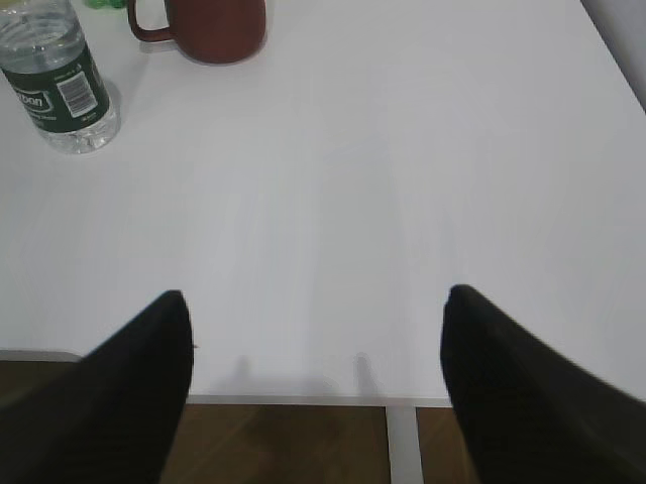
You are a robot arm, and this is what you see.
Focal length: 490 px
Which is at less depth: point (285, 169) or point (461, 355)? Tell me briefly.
Point (461, 355) is closer.
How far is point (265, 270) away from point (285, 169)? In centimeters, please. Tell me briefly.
Straight line: 8.7 cm.
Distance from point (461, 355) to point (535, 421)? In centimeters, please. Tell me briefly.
3.1 cm or so.
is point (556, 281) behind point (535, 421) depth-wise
Yes
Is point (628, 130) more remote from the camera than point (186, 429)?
Yes
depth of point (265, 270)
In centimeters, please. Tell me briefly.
31.3 cm from the camera.
